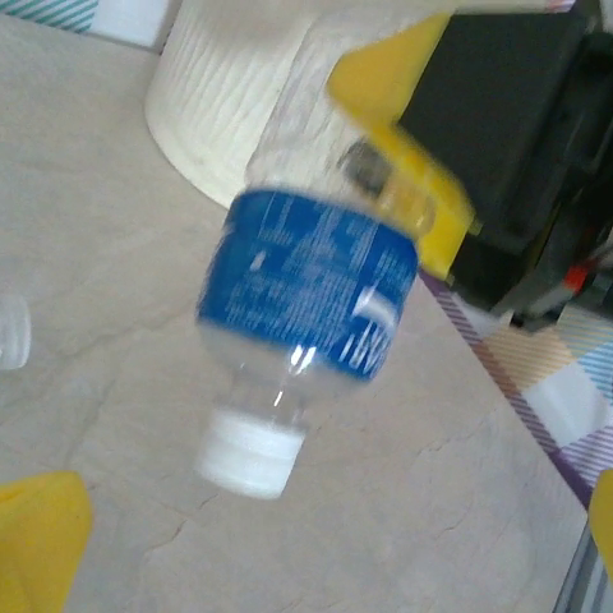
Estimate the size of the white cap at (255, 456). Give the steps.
Physical span ≈ 2.8 cm
Edges: (203, 441), (291, 468)
Span in the image = √((291 - 203)² + (468 - 441)²) = 92 px
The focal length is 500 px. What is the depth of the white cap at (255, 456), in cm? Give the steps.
Distance = focal length × physical span / span in the image = 500 × 2.8 / 92 = 15.2 cm
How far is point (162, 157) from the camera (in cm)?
46.9
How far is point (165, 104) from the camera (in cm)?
45.6
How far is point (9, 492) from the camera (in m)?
0.081
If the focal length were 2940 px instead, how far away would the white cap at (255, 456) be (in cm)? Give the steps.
Distance = focal length × physical span / span in the image = 2940 × 2.8 / 92 = 89.5 cm
